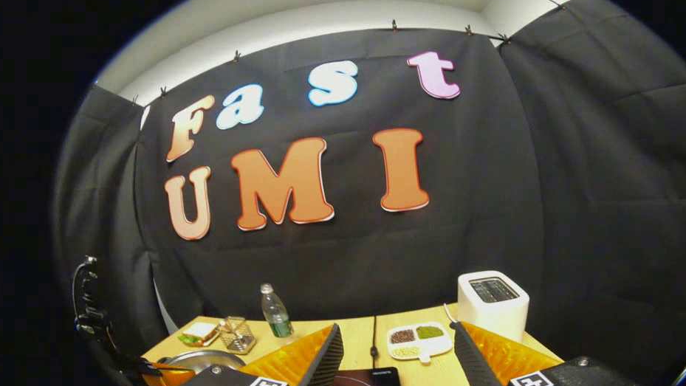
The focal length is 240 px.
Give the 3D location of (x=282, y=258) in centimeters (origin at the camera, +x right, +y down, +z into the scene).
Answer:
(-22.3, 25.3, 80.1)

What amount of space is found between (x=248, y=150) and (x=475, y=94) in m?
0.88

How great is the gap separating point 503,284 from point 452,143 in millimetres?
549

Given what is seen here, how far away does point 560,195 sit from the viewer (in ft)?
1.94

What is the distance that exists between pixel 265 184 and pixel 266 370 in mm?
790

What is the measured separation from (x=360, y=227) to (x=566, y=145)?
82.0 cm

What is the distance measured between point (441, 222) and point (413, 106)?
0.47 m

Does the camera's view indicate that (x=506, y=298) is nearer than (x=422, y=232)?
Yes

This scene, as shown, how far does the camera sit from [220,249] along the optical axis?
83.7 centimetres

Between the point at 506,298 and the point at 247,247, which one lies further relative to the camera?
the point at 247,247

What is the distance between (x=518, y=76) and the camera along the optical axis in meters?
0.71

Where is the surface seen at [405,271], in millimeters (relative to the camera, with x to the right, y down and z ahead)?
(204, 299, 737)

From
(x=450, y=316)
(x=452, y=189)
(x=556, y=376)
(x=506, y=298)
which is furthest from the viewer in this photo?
(x=452, y=189)

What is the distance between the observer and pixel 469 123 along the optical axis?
0.74m

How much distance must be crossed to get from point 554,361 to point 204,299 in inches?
45.49

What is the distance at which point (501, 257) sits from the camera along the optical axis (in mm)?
684

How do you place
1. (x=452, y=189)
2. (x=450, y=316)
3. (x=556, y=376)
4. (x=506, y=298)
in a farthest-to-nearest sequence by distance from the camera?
(x=452, y=189)
(x=450, y=316)
(x=506, y=298)
(x=556, y=376)

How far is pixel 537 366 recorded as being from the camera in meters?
0.05

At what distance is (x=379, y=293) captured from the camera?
74.4cm

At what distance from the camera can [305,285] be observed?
30.85 inches

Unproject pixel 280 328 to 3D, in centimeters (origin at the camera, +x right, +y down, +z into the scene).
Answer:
(-18.5, 38.3, 51.5)

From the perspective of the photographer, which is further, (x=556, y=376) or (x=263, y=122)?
(x=263, y=122)

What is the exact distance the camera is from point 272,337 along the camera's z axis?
60.1 centimetres
